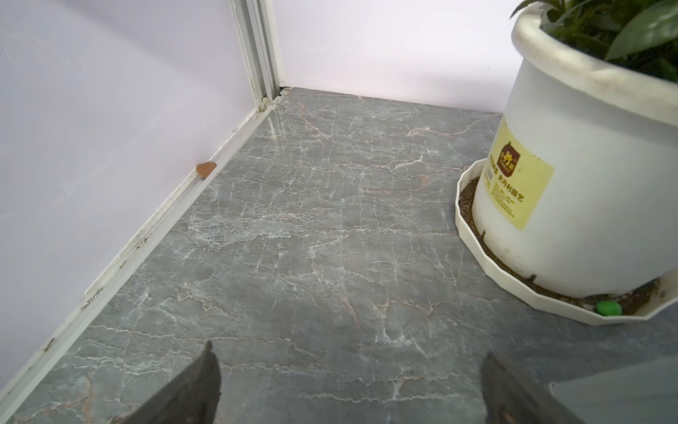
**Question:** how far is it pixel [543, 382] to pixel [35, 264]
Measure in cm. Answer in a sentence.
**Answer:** Going straight from pixel [543, 382] to pixel [35, 264] covers 37.7 centimeters.

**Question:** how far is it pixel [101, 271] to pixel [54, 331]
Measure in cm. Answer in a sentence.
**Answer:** Going straight from pixel [101, 271] to pixel [54, 331] covers 5.4 centimeters.

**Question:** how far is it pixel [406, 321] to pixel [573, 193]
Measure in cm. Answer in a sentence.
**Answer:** Going straight from pixel [406, 321] to pixel [573, 193] covers 12.4 centimeters.

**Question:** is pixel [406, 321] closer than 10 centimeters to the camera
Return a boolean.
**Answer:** False

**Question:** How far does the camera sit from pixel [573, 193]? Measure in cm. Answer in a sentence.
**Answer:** Pixel [573, 193] sits 14.5 centimeters from the camera.

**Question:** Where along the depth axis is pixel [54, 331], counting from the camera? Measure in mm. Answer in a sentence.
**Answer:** The camera is separated from pixel [54, 331] by 233 millimeters.

